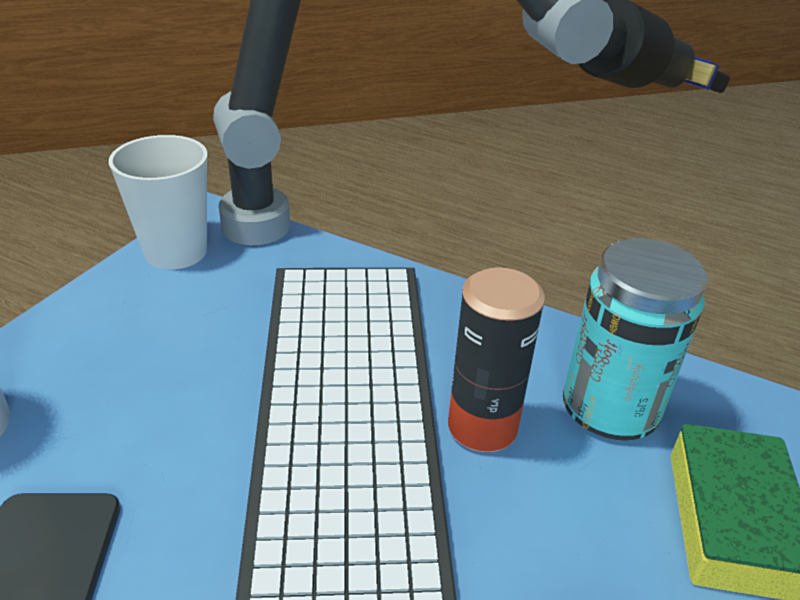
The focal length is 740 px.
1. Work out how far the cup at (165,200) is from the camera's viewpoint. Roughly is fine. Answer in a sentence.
Looking through the camera, the cup at (165,200) is about 65 centimeters away.
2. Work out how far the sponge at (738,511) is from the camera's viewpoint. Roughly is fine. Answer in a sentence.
Looking through the camera, the sponge at (738,511) is about 47 centimeters away.
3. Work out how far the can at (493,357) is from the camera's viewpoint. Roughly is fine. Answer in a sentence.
Looking through the camera, the can at (493,357) is about 48 centimeters away.
